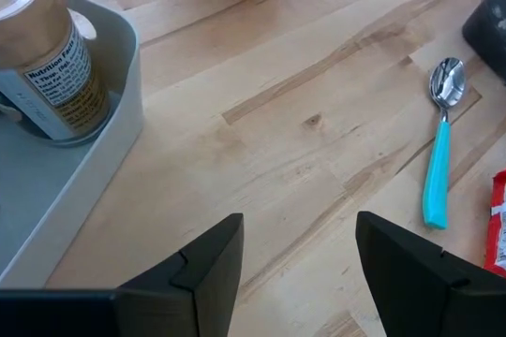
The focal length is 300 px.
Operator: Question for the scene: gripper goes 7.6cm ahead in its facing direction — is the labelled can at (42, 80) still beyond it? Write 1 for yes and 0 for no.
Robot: 0
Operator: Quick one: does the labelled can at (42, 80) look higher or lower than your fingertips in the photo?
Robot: higher
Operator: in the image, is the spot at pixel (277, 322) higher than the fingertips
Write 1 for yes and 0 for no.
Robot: 0
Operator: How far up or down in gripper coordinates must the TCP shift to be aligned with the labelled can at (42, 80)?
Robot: 4.7cm up
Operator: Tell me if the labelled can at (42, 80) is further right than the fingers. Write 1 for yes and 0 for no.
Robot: 0
